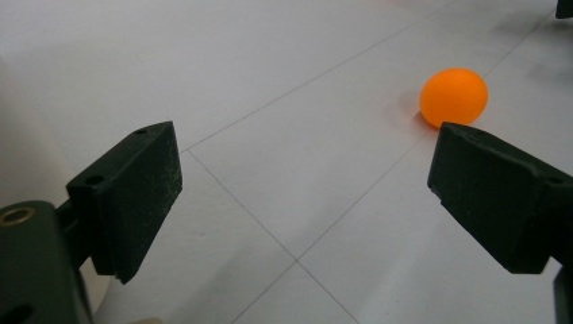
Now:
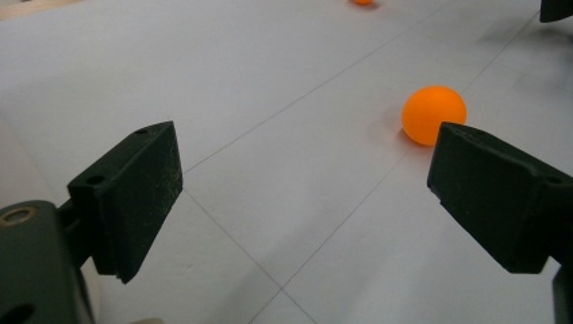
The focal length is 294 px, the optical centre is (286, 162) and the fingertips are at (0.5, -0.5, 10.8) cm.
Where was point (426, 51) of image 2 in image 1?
[442, 40]
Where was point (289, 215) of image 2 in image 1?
[304, 189]
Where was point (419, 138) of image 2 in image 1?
[437, 121]
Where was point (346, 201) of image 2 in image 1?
[362, 179]
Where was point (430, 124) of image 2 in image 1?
[450, 108]
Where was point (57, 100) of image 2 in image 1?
[66, 67]
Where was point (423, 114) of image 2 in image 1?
[443, 97]
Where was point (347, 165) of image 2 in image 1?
[363, 144]
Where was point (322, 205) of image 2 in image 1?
[337, 182]
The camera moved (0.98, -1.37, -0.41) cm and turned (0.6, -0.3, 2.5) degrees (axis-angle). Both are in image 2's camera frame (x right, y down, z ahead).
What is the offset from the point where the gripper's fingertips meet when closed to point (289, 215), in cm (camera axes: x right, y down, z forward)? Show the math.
Match in image 1: (304, 189)
Lens distortion: small
With the camera's turn undone = (304, 189) rotated by (-0.6, 0.3, -2.5) degrees = (307, 191)
Shift in y = 191 − 215 = -24 px
Pixels from centre = 191 − 162 = 29 px
Depth = (focal length × move down − pixels from centre × move ahead) / shift = (294 × (-1.37) − 29 × (-0.41)) / (-24) = (-402.78 − (-11.89)) / (-24) = -390.89 / (-24) = 16.3 cm
Right of the camera = (x − centre x) × depth / focal length = (289 − 286) × 16.3 / 294 = 0.2 cm
Down from the camera = (y − centre y) × depth / focal length = (215 − 162) × 16.3 / 294 = 2.9 cm
From the fingertips = (right, down, depth) − fingertips = (0.2, 2.9, 16.3) − (0.5, -0.5, 10.8) = (-0.3, 3.4, 5.5) cm
Between the fingers? no
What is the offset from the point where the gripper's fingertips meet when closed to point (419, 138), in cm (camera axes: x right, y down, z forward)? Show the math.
Match in image 1: (437, 121)
Lens distortion: small
With the camera's turn undone = (437, 121) rotated by (-0.6, 0.3, -2.5) degrees = (437, 117)
Shift in y = 117 − 138 = -21 px
Pixels from centre = 117 − 162 = -45 px
Depth = (focal length × move down − pixels from centre × move ahead) / shift = (294 × (-1.37) − (-45) × (-0.41)) / (-21) = (-402.78 − 18.45) / (-21) = -421.23 / (-21) = 20.1 cm
Right of the camera = (x − centre x) × depth / focal length = (419 − 286) × 20.1 / 294 = 9.1 cm
Down from the camera = (y − centre y) × depth / focal length = (138 − 162) × 20.1 / 294 = -1.6 cm
From the fingertips = (right, down, depth) − fingertips = (9.1, -1.6, 20.1) − (0.5, -0.5, 10.8) = (8.6, -1.1, 9.3) cm
Between the fingers? no
